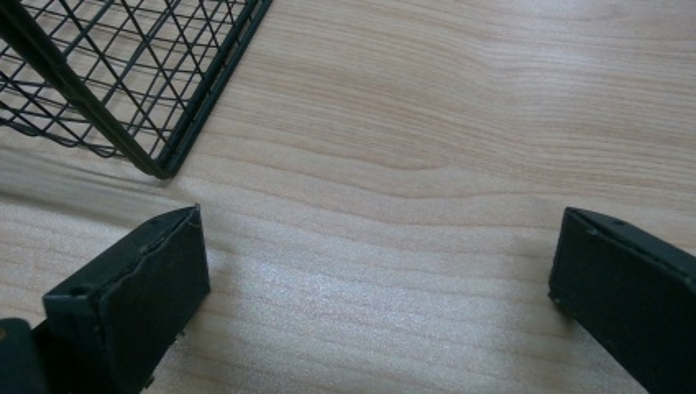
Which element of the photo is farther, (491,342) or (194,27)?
(194,27)

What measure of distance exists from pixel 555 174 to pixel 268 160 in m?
0.090

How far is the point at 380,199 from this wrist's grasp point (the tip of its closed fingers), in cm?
0.8

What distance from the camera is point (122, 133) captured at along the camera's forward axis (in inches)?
3.41

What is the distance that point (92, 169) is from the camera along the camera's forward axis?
0.112 metres

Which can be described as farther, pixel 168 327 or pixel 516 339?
pixel 516 339

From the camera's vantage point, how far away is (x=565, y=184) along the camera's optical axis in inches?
4.29

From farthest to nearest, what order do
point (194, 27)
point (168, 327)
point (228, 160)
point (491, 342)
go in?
point (194, 27) → point (228, 160) → point (491, 342) → point (168, 327)

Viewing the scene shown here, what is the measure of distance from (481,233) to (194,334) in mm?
82

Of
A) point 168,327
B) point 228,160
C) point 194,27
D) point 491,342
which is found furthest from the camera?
point 194,27

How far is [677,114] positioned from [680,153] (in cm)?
1.7

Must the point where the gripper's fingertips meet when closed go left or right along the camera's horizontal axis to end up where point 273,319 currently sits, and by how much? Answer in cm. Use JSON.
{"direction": "left", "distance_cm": 2.8}

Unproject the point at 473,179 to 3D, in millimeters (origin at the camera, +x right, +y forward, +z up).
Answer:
(39, 110, 5)

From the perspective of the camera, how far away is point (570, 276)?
7.8 cm

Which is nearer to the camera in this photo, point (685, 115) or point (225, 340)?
point (225, 340)

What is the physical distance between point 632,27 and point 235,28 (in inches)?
6.14

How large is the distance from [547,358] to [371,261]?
0.049m

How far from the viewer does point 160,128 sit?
0.391 ft

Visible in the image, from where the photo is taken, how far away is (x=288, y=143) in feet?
0.382

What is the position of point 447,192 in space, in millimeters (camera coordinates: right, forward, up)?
(30, 108, 1)

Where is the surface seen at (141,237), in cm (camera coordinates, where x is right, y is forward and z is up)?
(-3.9, 6.7, -0.8)

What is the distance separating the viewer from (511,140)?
0.116 metres

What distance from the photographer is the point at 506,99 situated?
12.4 centimetres

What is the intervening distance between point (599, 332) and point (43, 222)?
146 millimetres

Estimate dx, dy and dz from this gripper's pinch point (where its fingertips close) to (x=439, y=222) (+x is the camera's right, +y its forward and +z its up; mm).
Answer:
(18, -9, -1)

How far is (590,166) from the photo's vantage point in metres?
0.112

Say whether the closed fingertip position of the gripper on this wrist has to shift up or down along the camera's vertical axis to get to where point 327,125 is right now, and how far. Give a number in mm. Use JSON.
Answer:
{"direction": "up", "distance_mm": 30}
